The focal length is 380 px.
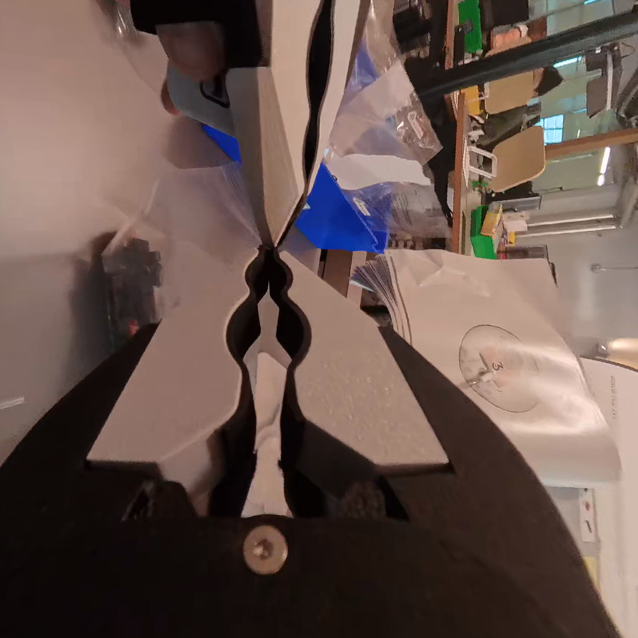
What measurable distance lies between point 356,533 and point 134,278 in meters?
0.29

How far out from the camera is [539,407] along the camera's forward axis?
1.257 ft

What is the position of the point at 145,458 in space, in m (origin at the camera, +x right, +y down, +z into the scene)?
(-0.030, 0.023, 0.063)

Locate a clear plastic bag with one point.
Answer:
[209,200]

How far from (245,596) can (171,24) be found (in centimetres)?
13.6

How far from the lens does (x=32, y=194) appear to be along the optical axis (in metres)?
0.22

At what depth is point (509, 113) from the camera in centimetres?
225.9

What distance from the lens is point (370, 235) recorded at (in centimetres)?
48.4

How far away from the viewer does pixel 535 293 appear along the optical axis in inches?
17.52

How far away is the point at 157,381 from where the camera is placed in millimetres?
76

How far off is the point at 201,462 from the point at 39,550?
25mm

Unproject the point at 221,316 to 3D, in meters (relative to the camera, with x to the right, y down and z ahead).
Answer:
(-0.026, -0.001, 0.095)

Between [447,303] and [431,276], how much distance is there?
3.3cm

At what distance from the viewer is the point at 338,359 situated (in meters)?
0.09

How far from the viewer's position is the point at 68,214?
239 millimetres
